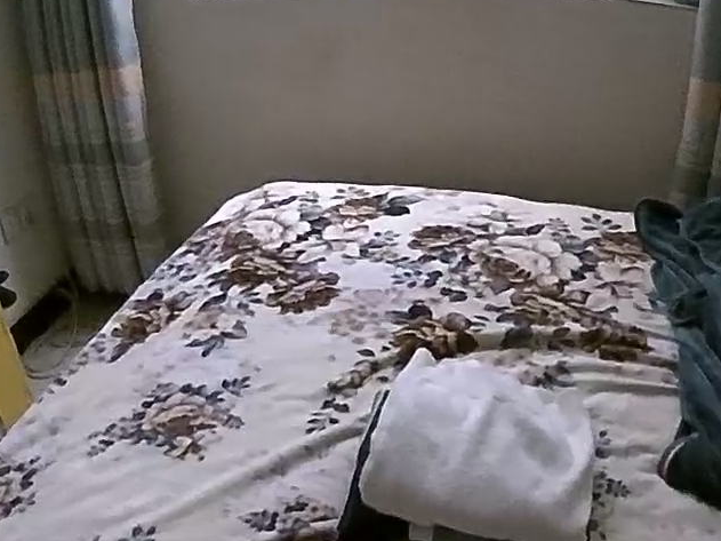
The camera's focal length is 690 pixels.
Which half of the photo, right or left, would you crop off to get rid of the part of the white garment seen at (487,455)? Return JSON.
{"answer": "right"}
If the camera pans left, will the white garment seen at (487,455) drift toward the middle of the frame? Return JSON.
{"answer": "no"}
